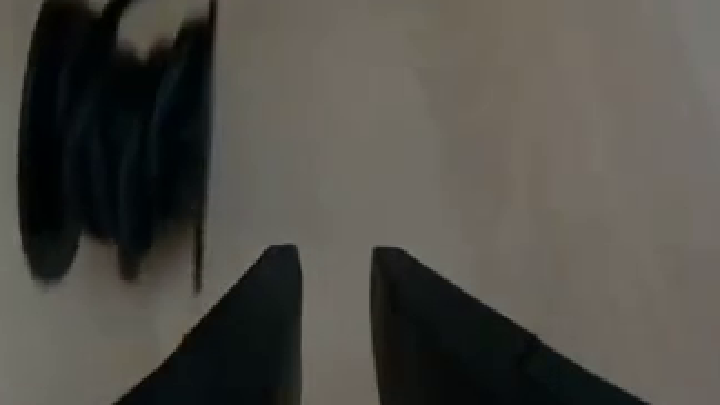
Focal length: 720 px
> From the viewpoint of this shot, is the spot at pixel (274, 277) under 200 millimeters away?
yep
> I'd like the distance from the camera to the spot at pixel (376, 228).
approx. 192 millimeters
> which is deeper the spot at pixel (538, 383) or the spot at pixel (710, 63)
the spot at pixel (710, 63)
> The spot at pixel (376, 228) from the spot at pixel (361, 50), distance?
approx. 50 millimeters
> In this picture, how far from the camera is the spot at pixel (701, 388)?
approx. 200 millimeters
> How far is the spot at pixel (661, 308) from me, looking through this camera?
approx. 203 millimeters
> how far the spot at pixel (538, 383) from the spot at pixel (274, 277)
approx. 36 millimeters
